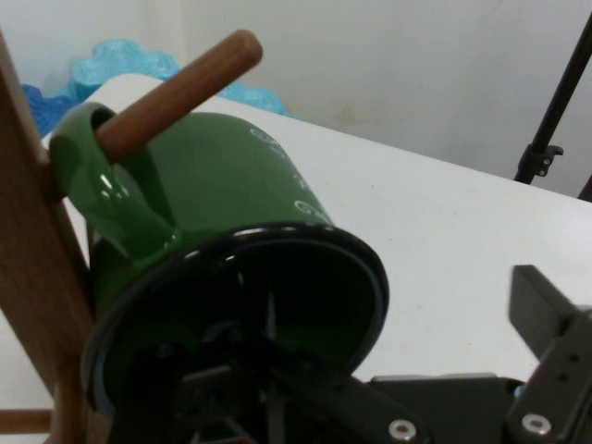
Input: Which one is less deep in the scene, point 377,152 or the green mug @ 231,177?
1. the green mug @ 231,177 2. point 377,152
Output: 1.
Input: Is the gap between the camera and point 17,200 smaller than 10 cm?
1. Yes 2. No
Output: 2.
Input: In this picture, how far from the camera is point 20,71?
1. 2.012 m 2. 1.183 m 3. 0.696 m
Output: 3.
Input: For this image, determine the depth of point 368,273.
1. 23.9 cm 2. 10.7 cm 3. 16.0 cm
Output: 3.
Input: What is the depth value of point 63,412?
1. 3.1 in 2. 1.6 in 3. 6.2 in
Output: 3.
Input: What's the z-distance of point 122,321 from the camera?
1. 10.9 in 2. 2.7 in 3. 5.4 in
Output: 3.
